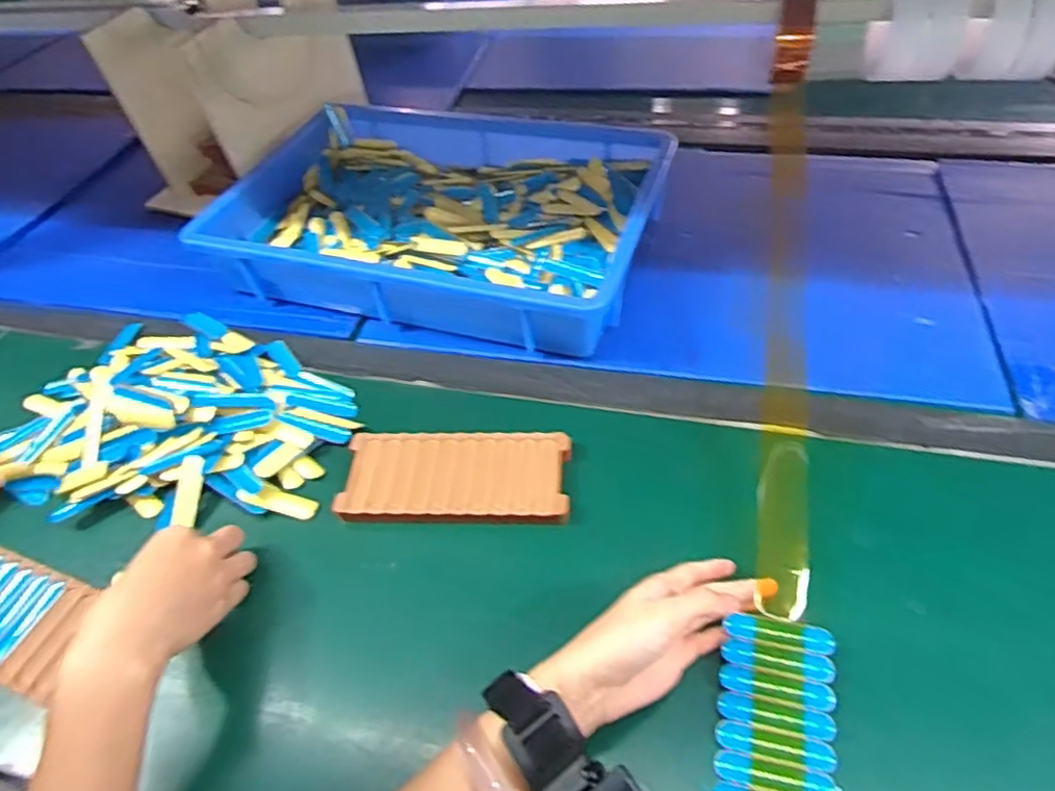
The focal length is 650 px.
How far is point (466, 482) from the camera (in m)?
0.494
